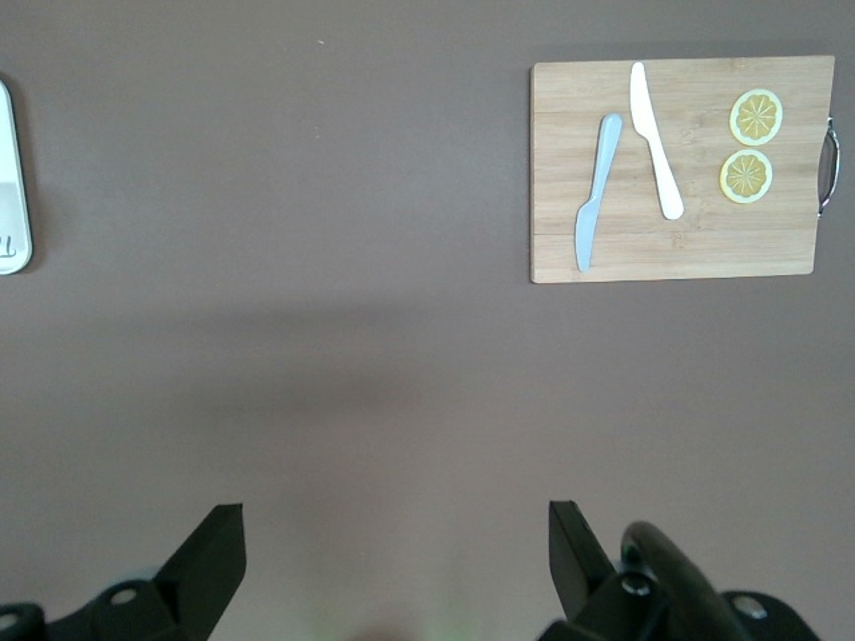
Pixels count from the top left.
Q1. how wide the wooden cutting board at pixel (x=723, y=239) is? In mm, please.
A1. 329

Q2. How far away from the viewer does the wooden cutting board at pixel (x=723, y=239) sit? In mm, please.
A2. 595

